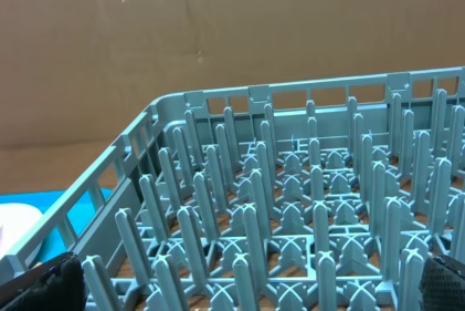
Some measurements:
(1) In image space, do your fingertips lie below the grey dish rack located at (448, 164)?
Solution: yes
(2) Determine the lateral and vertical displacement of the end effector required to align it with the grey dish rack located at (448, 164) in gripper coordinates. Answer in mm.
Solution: right 162 mm, then down 70 mm
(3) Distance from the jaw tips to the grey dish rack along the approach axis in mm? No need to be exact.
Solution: 192 mm
